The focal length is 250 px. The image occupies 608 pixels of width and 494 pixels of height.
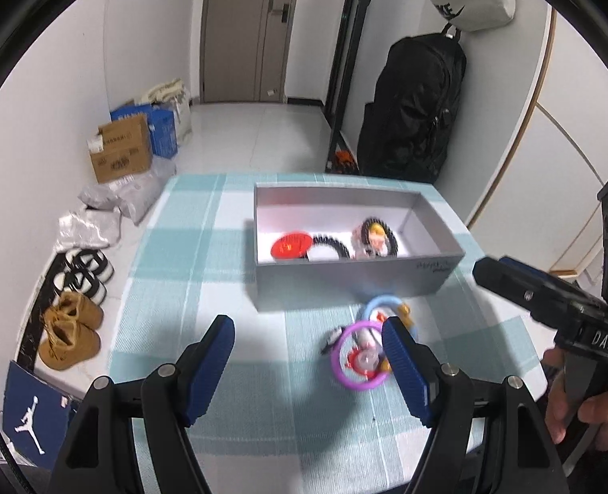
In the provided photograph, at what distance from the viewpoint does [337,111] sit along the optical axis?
971mm

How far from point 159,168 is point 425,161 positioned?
1.019 meters

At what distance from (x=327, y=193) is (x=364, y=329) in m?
0.131

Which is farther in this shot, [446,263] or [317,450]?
[446,263]

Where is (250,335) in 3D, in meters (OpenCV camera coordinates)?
(-0.041, 0.068, 0.179)

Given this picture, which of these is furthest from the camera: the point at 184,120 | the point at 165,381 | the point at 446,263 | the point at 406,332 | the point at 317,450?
the point at 184,120

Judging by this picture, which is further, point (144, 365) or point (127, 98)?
point (127, 98)

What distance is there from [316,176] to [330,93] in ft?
6.535

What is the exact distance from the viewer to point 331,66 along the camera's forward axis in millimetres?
1868

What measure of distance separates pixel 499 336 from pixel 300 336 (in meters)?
0.217

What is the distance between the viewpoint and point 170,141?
3.606 feet

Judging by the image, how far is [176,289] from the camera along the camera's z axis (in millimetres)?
197

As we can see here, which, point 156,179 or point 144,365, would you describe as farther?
point 156,179

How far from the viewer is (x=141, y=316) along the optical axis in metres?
0.170

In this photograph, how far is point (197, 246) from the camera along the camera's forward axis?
0.235 metres

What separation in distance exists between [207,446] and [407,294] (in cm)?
20.8

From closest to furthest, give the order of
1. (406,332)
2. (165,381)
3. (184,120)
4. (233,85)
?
1. (165,381)
2. (406,332)
3. (184,120)
4. (233,85)

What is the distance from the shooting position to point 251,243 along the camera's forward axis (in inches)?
9.77

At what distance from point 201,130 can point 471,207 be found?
5.499 feet

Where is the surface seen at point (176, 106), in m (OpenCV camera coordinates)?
(-0.699, -0.782, 1.065)

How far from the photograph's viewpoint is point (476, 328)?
0.200 metres

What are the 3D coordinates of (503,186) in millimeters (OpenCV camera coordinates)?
(423, -135, 386)

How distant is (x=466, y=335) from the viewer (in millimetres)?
194
